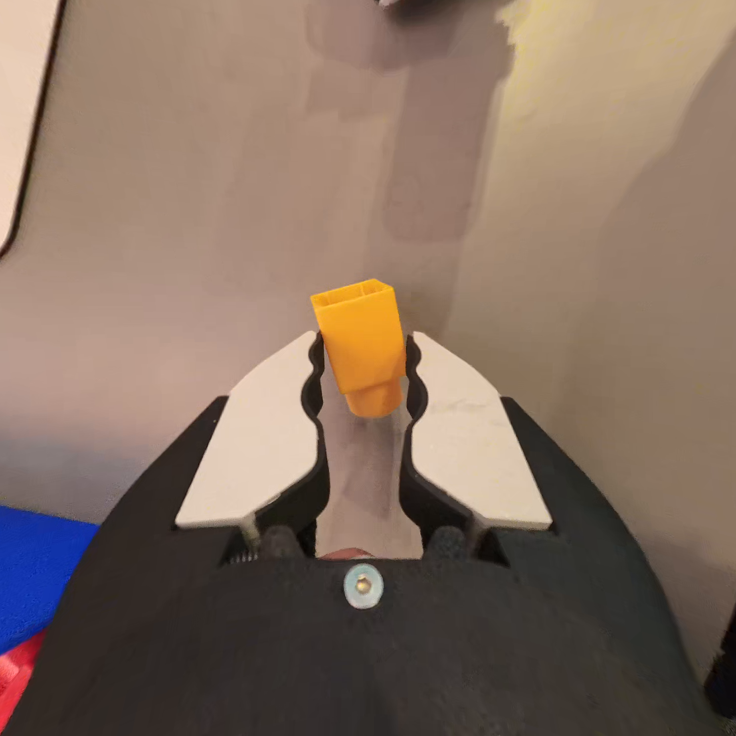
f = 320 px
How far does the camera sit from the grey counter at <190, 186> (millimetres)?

165

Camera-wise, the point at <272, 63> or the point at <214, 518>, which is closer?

point at <214, 518>

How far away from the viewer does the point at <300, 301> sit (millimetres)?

170

